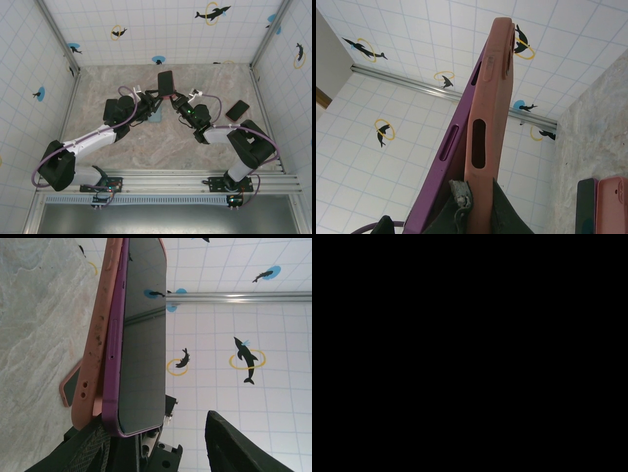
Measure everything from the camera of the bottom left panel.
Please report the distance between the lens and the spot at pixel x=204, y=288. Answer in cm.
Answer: 74.7 centimeters.
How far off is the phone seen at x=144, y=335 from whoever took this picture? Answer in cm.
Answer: 11.4 centimeters.
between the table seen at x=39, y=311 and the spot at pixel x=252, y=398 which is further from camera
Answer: The spot at pixel x=252, y=398.
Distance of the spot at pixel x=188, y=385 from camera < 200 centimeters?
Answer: Yep.
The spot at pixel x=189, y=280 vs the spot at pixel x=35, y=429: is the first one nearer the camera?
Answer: Nope.
